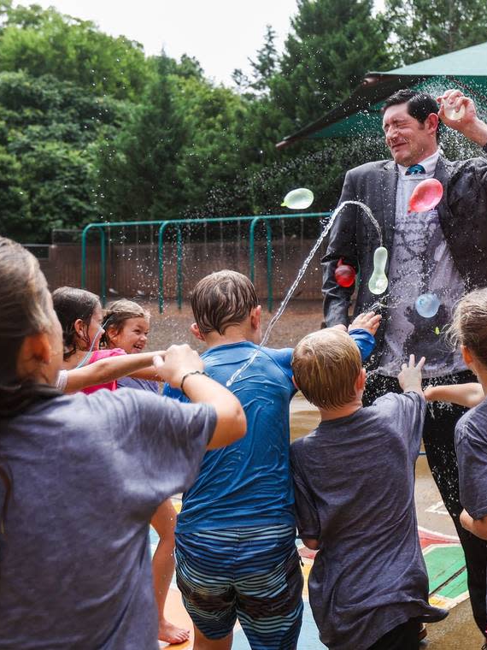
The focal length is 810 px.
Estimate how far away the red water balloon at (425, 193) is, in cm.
277.5
